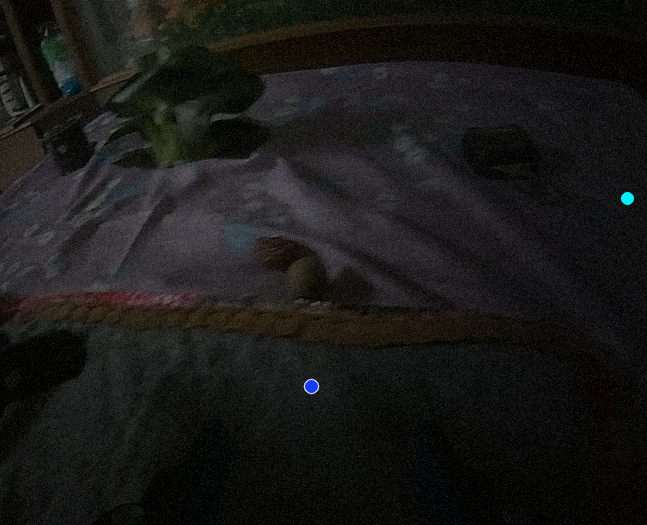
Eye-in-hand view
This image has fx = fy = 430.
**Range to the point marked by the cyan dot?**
24.8 centimetres.

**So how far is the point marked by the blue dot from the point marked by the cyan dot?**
25.3 centimetres.

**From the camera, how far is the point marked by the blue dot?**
17.5 centimetres.

